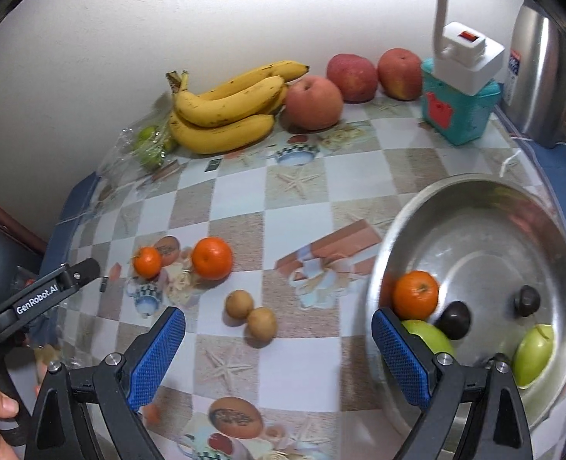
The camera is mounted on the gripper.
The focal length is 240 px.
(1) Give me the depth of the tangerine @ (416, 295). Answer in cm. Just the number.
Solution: 13.8
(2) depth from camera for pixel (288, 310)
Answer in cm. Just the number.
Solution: 18.9
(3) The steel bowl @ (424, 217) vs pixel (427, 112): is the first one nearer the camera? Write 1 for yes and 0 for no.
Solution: 1
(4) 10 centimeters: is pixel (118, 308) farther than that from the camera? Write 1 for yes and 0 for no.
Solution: 1
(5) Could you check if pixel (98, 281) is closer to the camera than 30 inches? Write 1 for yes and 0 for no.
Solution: 1
